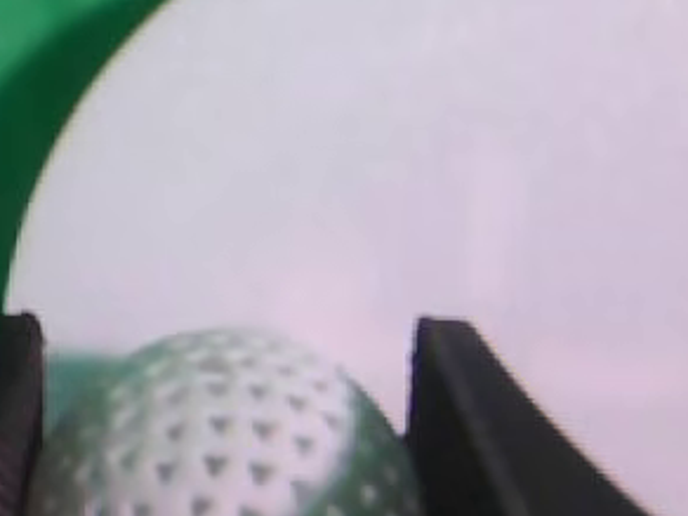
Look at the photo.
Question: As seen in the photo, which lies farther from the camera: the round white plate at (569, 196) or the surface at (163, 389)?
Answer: the round white plate at (569, 196)

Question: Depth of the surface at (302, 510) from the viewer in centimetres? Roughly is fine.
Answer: 10 centimeters

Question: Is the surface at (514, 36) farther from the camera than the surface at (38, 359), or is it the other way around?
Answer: the surface at (514, 36)

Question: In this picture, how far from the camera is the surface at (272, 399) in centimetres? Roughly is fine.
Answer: 11 centimeters

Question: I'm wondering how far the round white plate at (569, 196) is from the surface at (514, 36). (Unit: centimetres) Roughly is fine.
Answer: 2 centimeters

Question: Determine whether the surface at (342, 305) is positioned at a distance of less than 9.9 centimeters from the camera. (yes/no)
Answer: no

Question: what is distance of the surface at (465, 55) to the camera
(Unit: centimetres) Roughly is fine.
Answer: 15 centimeters

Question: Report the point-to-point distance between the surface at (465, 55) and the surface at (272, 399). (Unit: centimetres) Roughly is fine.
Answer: 6 centimeters

